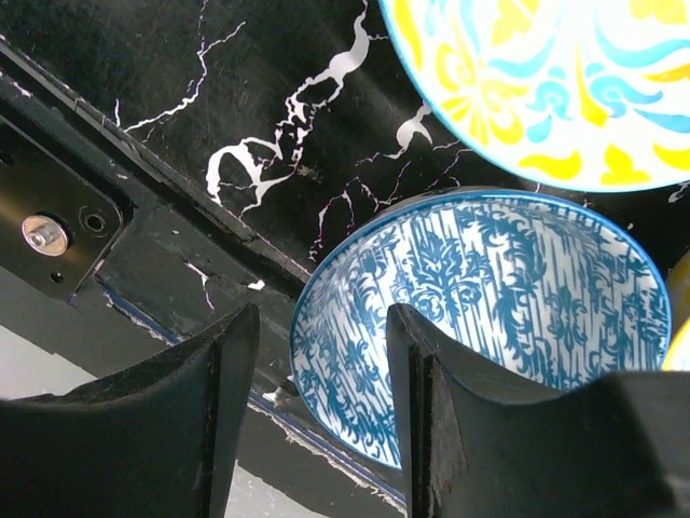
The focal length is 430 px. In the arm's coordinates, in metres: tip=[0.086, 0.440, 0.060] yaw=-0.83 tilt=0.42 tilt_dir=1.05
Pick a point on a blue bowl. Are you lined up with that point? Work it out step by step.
Blue bowl: at (525, 275)
Spot straight below the gripper: (322, 310)
Gap right in the picture ~ 0.076 m
Gap up in the picture ~ 0.003 m
Picture right, in the arm's axes = (cos(yaw), sin(yaw)) = (cos(-0.83), sin(-0.83)) = (0.675, -0.738)
Picture up, in the arm's axes = (-sin(yaw), cos(yaw)) = (0.738, 0.675)
Move = gap right * picture right + gap up * picture up = 0.076 * (0.675, -0.738) + 0.003 * (0.738, 0.675) = (0.054, -0.054) m
New position = tip + move = (0.086, 0.440) + (0.054, -0.054) = (0.140, 0.386) m
Distance to move = sqrt(0.054**2 + (-0.054)**2) = 0.076 m
Lined up (within 0.02 m)? 0.076 >= 0.02, so no
